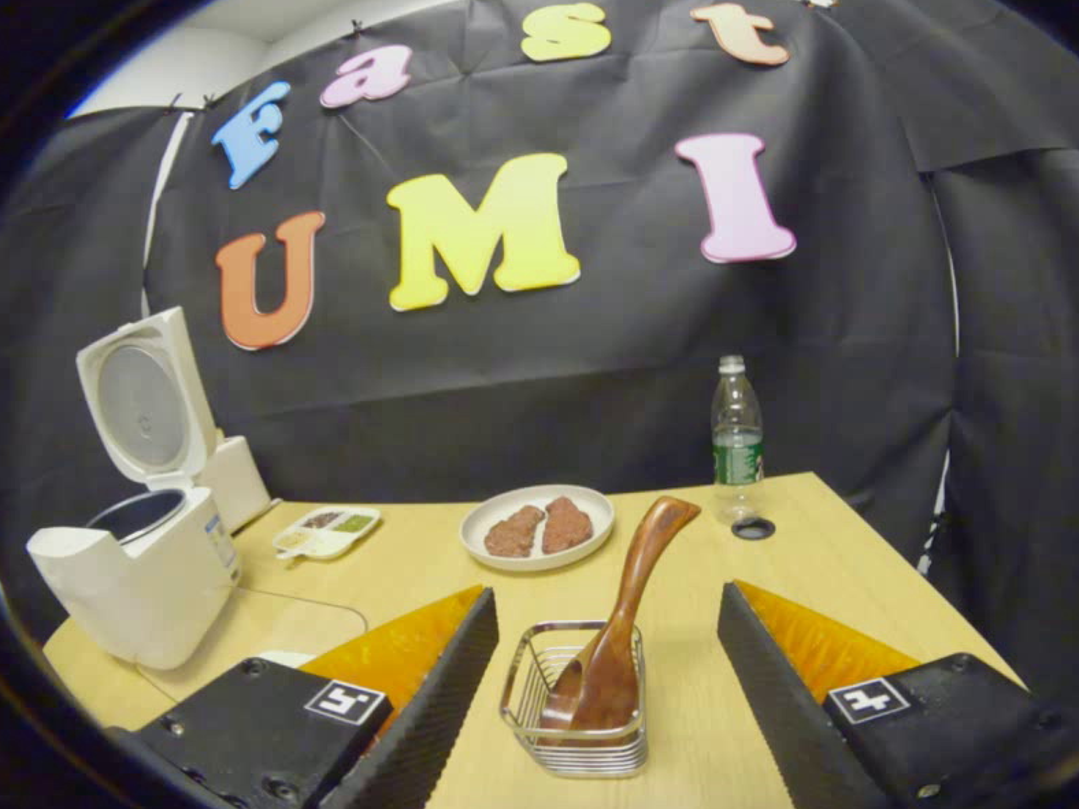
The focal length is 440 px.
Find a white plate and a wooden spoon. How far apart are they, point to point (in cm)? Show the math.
White plate: pixel (537, 496), depth ≈ 65.1 cm
Wooden spoon: pixel (592, 701), depth ≈ 19.8 cm
Gap in the image plane ≈ 10.7 cm
Depth gap = 65.1 - 19.8 = 45.3 cm
Total distance = sqrt(gap in the image plane^2 + depth gap^2) = sqrt(10.7^2 + 45.3^2) = 46.5 cm
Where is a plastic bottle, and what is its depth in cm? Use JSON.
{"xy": [738, 427], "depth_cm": 52.1}
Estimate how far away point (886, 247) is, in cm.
68.1
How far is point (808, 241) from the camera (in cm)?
69.2
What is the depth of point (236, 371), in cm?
72.0
